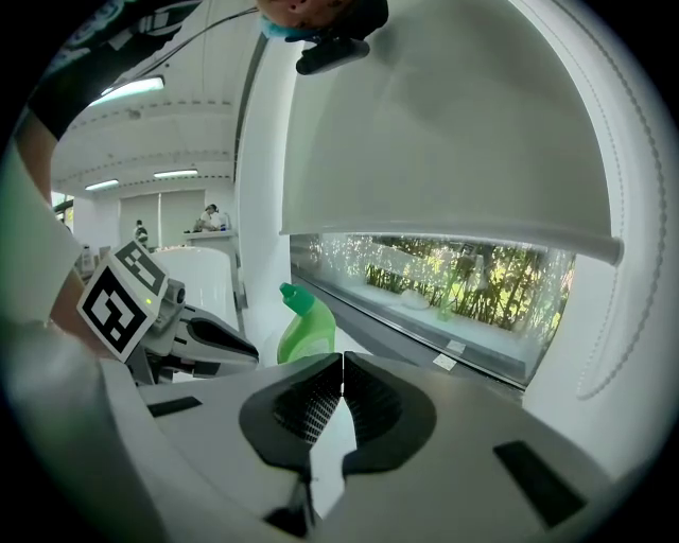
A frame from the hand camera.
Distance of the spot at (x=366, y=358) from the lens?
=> 0.091 m
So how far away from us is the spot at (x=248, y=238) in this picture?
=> 0.567 m
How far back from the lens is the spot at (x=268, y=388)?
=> 0.056 m
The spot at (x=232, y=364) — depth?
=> 0.144 m
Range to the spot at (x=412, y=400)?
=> 0.049 m
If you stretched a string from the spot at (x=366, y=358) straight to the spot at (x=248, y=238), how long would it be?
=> 0.631 m
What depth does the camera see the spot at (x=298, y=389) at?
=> 0.061 m
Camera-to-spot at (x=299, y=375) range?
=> 0.069 m
